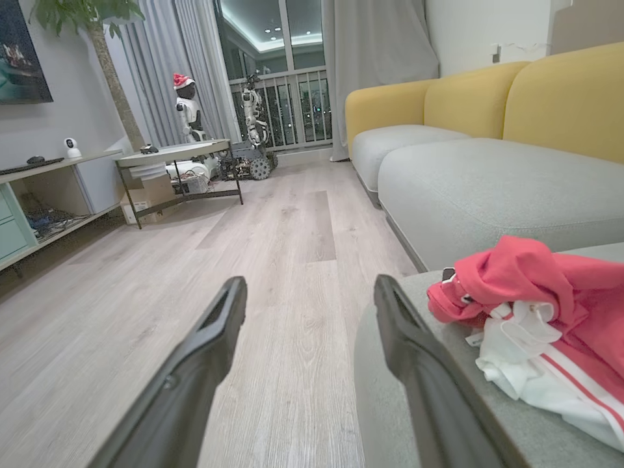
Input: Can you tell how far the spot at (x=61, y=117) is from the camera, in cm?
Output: ~221.6 centimeters
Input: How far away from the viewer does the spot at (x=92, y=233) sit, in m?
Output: ~2.261 meters
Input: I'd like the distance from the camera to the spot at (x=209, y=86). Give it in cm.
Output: ~343.3 centimeters
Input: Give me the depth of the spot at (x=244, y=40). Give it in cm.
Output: ~352.8 centimeters
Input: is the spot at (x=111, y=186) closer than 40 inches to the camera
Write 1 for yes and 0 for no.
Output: 0
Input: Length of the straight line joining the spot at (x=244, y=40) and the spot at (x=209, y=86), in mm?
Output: ~654 millimeters
